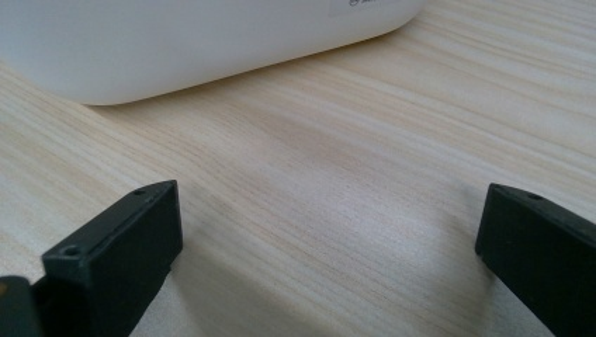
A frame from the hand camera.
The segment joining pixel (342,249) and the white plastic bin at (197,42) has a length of 10.7 centimeters.
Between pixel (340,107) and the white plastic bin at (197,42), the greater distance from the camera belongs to pixel (340,107).
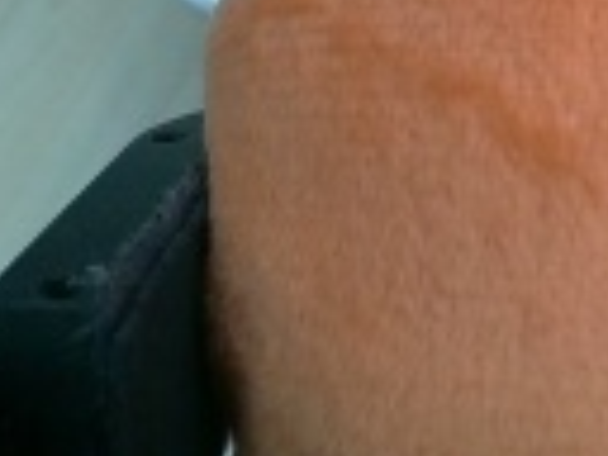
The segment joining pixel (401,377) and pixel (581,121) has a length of 2.0 centimeters.
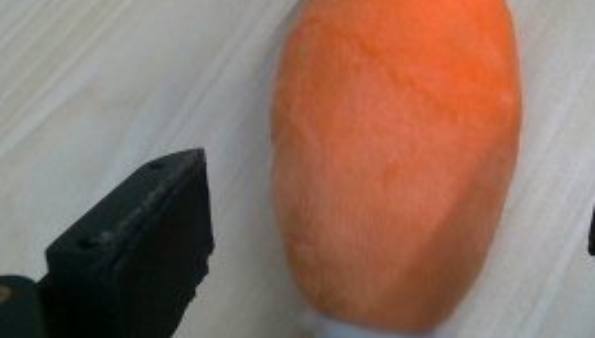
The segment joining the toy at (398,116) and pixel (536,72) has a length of 8.4 centimeters.
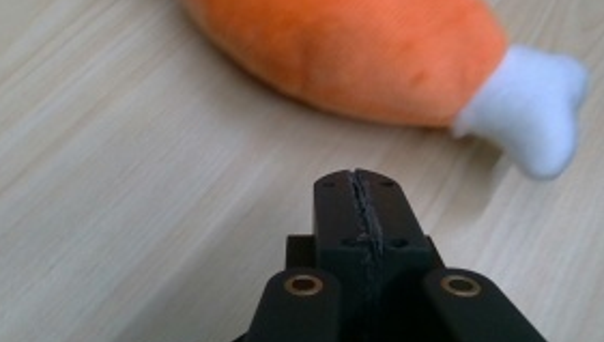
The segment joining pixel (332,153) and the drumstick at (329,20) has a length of 4.8 centimeters.
